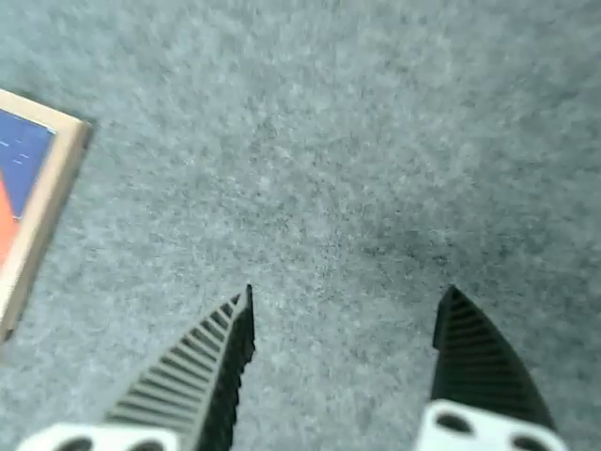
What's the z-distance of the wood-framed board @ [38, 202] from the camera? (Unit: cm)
Roughly 19.2 cm from the viewpoint.
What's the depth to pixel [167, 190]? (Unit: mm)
About 191 mm from the camera.
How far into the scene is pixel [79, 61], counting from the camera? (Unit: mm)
Approximately 202 mm.
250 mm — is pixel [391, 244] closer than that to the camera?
yes
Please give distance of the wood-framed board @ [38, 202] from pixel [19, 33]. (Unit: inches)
Estimated: 3.4 in.
